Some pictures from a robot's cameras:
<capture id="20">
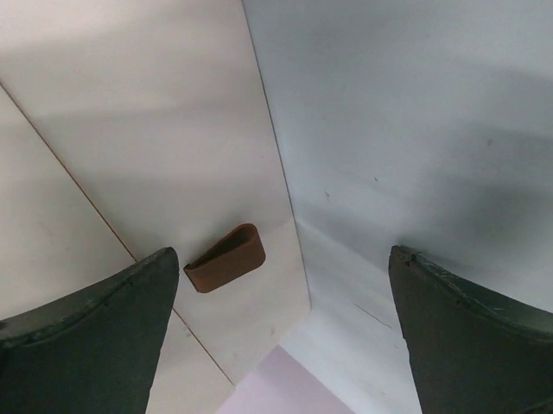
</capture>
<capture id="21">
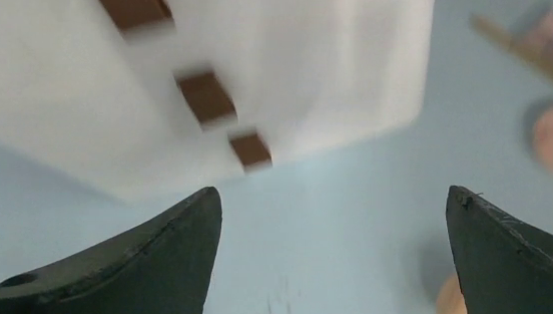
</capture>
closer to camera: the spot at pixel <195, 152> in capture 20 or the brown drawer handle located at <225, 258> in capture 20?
the spot at pixel <195, 152> in capture 20
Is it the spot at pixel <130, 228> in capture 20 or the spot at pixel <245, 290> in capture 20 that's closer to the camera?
the spot at pixel <130, 228> in capture 20
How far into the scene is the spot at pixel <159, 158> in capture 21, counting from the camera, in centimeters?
30.6 cm
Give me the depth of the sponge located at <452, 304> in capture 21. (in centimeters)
24.6 cm
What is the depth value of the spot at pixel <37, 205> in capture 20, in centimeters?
10.6 cm
